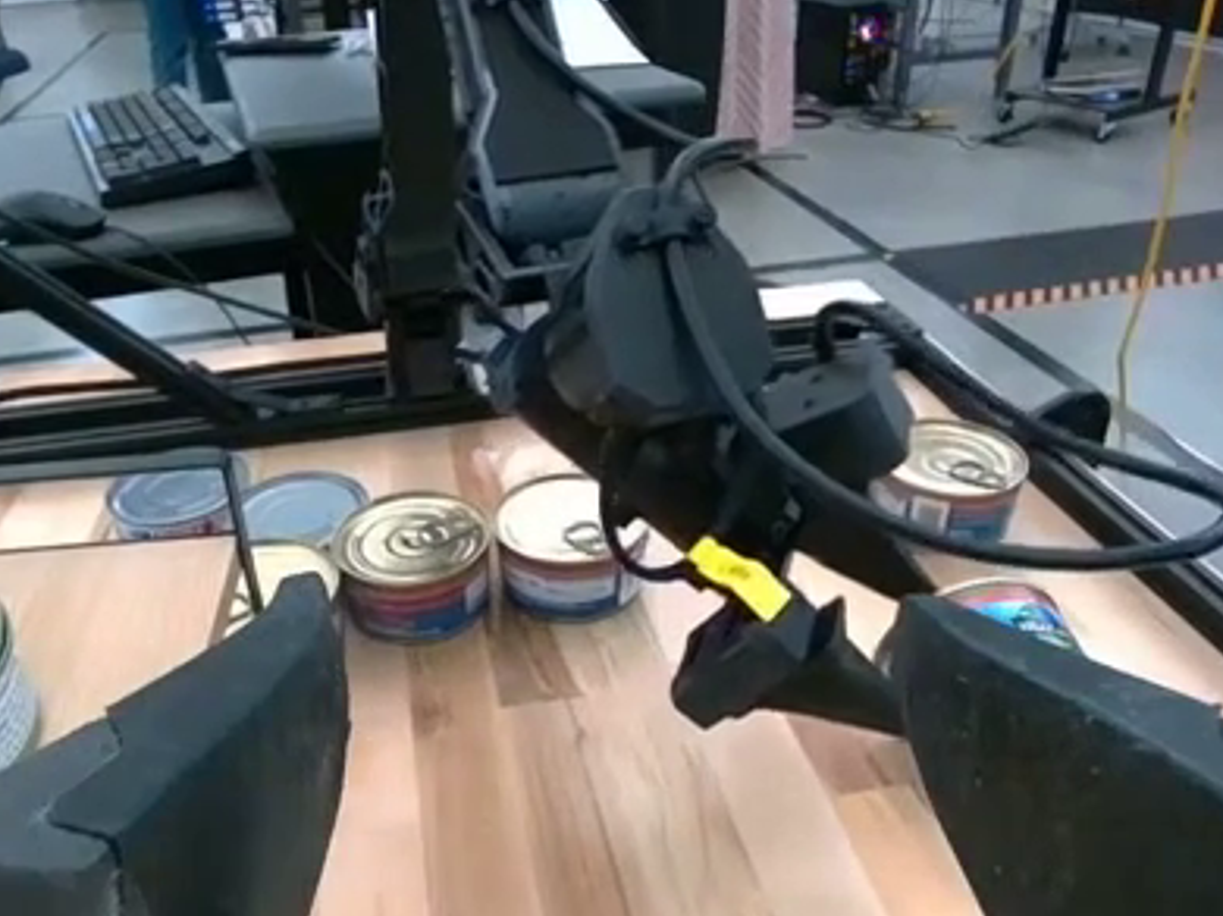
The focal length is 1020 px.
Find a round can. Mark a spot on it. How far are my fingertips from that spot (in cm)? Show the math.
Where the fingertips would meet: at (638, 629), depth ~ 10.9 cm
Round can: at (409, 550), depth ~ 54.0 cm
Ahead = object depth - fingertip depth = 54.0 - 10.9 = 43.1 cm
Right of the fingertips ~ -7.9 cm
Down from the fingertips ~ 3.1 cm
Total distance = sqrt(ahead**2 + right**2 + down**2) = sqrt(43.1**2 + (-7.9)**2 + 3.1**2) = 43.9 cm
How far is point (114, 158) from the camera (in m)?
1.072
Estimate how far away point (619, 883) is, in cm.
40.9
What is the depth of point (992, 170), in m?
4.018
